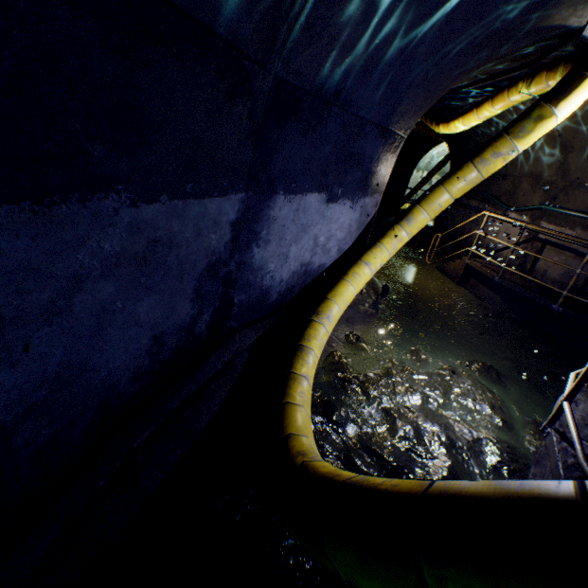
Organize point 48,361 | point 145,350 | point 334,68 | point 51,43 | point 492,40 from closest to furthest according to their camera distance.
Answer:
point 51,43
point 48,361
point 145,350
point 334,68
point 492,40

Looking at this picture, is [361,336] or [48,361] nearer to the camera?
[48,361]

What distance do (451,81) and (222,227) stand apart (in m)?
4.23

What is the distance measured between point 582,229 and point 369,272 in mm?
5560

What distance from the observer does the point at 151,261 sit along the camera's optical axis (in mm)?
2009

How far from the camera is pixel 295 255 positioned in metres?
3.99

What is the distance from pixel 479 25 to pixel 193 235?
4037 mm

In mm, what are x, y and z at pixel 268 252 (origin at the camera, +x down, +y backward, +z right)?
(-485, -3499, -295)

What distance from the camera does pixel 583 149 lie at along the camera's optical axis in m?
6.38

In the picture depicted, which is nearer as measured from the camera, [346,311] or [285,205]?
[285,205]

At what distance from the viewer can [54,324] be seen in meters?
1.49

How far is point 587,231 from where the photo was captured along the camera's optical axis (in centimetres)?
648

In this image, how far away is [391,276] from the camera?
8381mm

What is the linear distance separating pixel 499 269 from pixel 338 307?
581cm

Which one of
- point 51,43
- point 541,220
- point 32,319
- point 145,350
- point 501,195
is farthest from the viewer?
point 501,195

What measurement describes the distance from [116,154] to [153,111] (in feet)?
1.07

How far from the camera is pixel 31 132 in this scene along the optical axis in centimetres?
113

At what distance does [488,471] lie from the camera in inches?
120

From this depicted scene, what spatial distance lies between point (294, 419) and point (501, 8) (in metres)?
4.78

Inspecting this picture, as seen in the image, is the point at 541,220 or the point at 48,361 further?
the point at 541,220

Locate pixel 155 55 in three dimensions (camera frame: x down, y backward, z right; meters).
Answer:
(-1.18, -1.49, -0.68)

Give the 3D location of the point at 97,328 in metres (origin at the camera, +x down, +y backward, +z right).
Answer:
(0.20, -1.78, -1.15)

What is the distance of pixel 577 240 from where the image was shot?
555 cm
